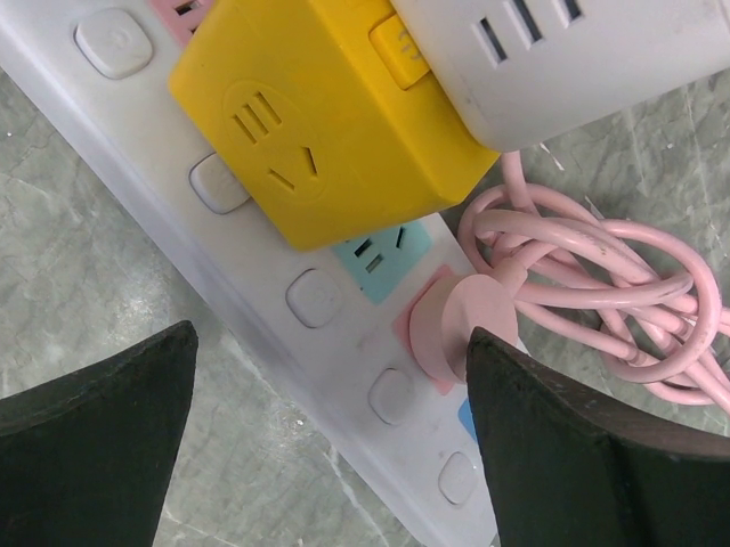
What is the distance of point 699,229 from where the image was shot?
0.763 feet

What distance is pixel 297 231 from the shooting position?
0.408ft

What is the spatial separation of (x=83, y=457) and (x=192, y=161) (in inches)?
2.74

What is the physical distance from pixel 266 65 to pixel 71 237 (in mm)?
124

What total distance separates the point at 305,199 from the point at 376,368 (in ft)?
0.20

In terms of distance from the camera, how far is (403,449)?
6.01 inches

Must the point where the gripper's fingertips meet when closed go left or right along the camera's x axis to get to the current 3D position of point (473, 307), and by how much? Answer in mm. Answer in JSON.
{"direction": "right", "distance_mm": 45}

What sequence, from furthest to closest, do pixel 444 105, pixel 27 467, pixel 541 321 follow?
1. pixel 541 321
2. pixel 444 105
3. pixel 27 467

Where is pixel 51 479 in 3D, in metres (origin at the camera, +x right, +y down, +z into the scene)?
(-0.050, 0.033, 0.076)

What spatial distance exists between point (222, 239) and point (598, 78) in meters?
0.09

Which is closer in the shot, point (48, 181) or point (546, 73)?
point (546, 73)

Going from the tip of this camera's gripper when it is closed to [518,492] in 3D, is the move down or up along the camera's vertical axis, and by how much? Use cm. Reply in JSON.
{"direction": "down", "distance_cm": 2.8}

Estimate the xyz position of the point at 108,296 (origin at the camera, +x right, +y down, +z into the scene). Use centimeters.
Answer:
(-9.7, 0.9, 18.4)

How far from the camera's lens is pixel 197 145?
12.0 cm

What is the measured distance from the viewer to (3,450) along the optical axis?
65 mm

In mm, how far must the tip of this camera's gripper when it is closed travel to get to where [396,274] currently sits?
28

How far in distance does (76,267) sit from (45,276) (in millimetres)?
12

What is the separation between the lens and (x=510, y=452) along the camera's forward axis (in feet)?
0.36

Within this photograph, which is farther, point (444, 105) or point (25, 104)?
point (25, 104)

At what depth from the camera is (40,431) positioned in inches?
2.85

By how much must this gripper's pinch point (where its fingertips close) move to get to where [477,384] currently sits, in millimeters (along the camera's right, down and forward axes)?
(41, 12, -13)

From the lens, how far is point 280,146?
10.6cm

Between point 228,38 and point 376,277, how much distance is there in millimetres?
80

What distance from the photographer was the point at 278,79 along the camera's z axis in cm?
9.3

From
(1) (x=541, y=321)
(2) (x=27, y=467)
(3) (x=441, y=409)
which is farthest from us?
(1) (x=541, y=321)

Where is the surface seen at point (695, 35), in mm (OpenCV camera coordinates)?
(43, -31, 65)

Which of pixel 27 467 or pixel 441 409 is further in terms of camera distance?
pixel 441 409
